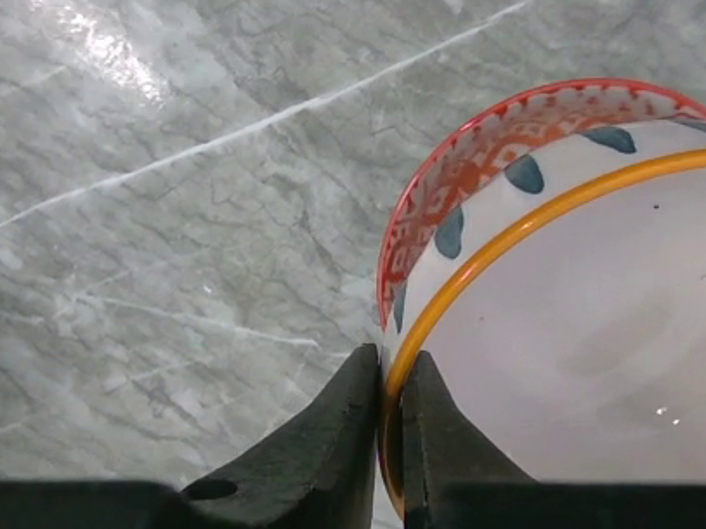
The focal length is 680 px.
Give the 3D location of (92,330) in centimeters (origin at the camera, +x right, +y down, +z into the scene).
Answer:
(-10.1, 2.6, 27.5)

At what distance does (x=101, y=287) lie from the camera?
0.879ft

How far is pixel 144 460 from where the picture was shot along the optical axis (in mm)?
294

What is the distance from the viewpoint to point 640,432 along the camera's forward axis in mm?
170

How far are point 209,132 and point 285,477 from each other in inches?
7.25

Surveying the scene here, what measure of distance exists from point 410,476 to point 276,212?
181mm

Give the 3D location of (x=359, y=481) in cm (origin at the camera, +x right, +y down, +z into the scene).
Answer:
(0.1, 2.7, 8.5)

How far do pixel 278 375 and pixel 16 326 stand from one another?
4.07 inches

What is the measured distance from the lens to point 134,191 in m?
0.254

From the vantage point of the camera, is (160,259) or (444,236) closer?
(444,236)

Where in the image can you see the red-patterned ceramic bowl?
[451, 184]

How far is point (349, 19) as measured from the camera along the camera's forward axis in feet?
0.745

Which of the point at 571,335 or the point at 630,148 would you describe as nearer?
the point at 630,148

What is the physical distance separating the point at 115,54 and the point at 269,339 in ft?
0.376

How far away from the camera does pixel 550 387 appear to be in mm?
171

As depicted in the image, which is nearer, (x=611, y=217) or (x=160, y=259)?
(x=611, y=217)

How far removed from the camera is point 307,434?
0.310 feet

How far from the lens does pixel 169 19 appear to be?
233 mm
